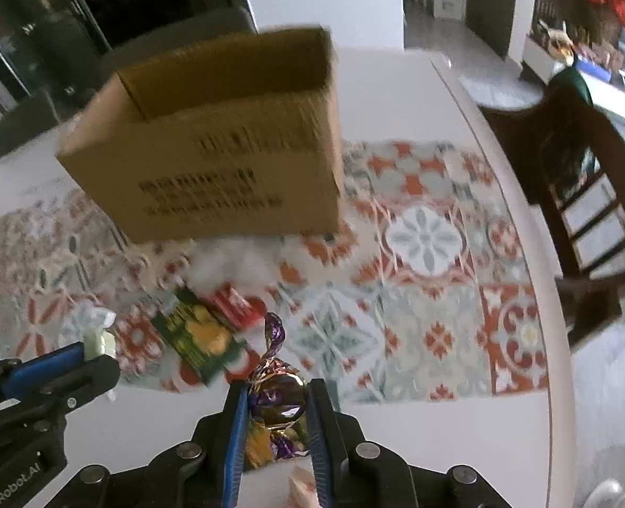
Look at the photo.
Query: Estimate the camera's range to the surface at (279, 293). A rough figure will do. Say it as you would aloud.
Result: two hundred eighty millimetres
Query: Report the depth value at the surface at (491, 309). A rough figure will do. Say it as you would aloud.
Result: two hundred fifty-two millimetres
Query: Can you see whether the surface at (235, 156) or the surface at (406, 172) is farther from the camera?
Result: the surface at (406, 172)
Query: What's the length of the vector from the surface at (487, 203) to the surface at (30, 299)? A rough figure will do. Say it as you would aloud.
Result: five hundred seventy-nine millimetres
Query: Taking 590 millimetres as the threshold, is the surface at (487, 203) beyond it from the camera? Write 1 for yes and 0 for no.
Result: 0
Query: How far is the surface at (30, 299) from where the picture was taken? A rough figure will do. Say it as you would aloud.
Result: three hundred seventeen millimetres
Query: Is the camera more than 100 millimetres away from the surface at (548, 318)? Write 1 for yes and 0 for no.
Result: 1
